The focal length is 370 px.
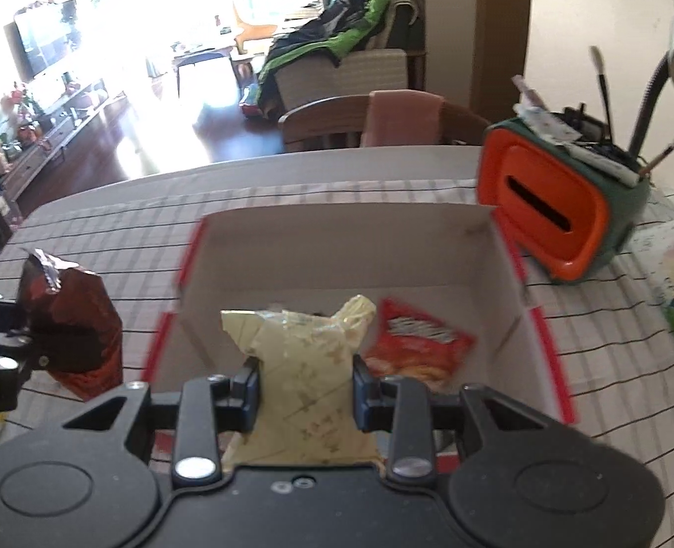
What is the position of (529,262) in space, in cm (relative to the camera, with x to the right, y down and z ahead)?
(23.7, -1.4, 40.9)

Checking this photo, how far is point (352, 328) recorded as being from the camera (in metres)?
0.133

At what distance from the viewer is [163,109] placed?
121.04 inches

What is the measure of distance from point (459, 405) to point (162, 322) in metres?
0.225

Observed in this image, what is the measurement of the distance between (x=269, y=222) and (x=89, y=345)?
0.221m

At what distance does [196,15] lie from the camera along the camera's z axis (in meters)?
3.310

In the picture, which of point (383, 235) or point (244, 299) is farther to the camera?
point (244, 299)

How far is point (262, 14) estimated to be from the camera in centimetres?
362.0

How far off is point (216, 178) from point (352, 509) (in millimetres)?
593

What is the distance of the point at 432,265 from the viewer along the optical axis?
1.206 feet

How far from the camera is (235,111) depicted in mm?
2781

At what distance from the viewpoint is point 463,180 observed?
532mm

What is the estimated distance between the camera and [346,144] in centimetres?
79.2

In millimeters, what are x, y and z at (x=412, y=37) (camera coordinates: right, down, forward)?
(440, -1285, 1684)

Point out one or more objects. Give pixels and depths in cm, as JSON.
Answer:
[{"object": "pale yellow plastic snack bag", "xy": [304, 360], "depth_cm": 12.1}, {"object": "red crinkled snack packet", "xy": [418, 344], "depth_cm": 30.7}]

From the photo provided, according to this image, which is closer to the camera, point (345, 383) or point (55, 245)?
point (345, 383)

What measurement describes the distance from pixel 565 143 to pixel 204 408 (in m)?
0.403

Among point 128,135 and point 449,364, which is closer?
point 449,364
